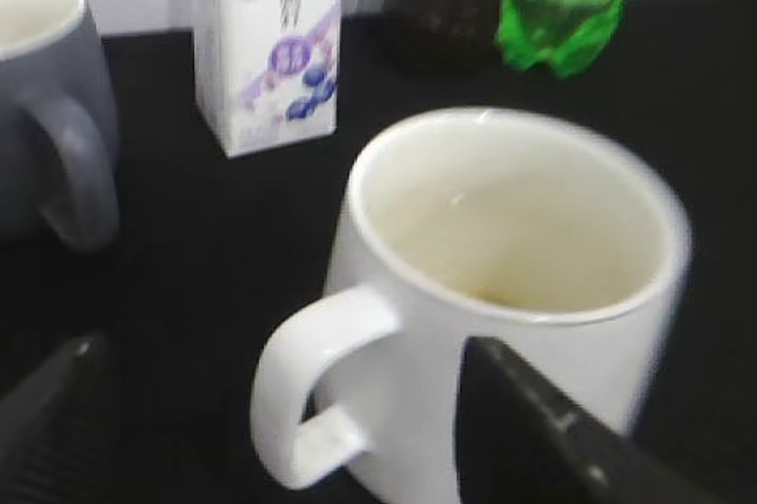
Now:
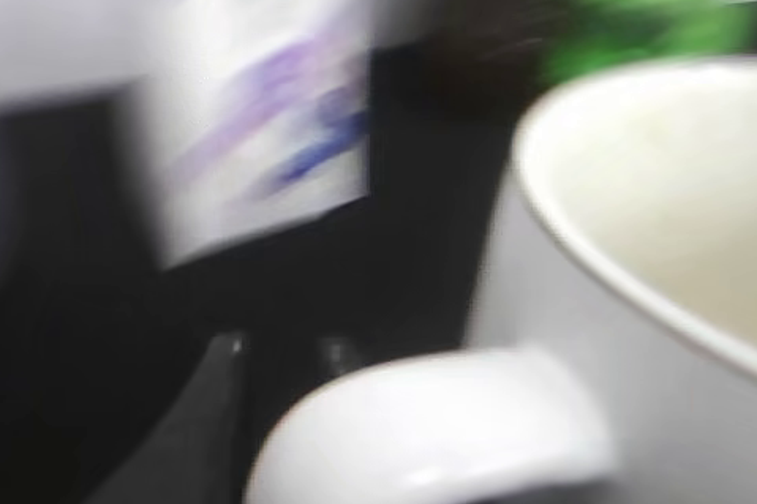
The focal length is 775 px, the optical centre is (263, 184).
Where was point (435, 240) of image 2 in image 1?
hidden
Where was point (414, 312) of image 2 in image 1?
hidden
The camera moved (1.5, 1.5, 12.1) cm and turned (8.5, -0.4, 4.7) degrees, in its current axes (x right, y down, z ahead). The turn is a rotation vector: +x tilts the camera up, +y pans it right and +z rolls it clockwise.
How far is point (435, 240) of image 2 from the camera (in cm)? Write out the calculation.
Same point in image 1: hidden, so can't triangulate
Estimated depth ≈ 23.1 cm
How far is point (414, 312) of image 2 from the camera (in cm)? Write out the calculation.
Same point in image 1: hidden, so can't triangulate
Estimated depth ≈ 20.4 cm
